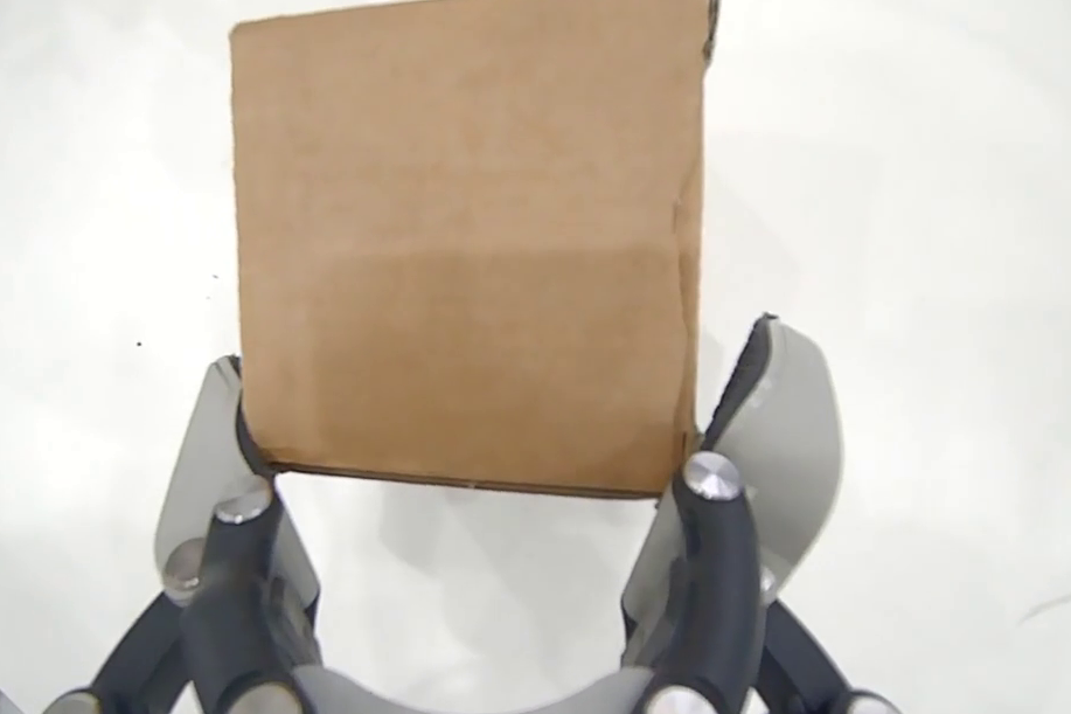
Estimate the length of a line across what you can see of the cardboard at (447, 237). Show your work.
True span ≈ 7.7 cm
Endpoints: (240, 237), (700, 237)
Span in pixels = 700 - 240 = 460 px
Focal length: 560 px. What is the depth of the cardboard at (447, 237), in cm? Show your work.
Depth = focal length · true span / span in pixels = 560 · 7.7 / 460 = 9.4 cm
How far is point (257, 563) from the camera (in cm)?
7.7
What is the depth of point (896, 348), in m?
0.154
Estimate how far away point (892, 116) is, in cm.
15.0
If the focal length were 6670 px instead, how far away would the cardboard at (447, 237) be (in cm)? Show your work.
Depth = focal length · true span / span in pixels = 6670 · 7.7 / 460 = 111.7 cm
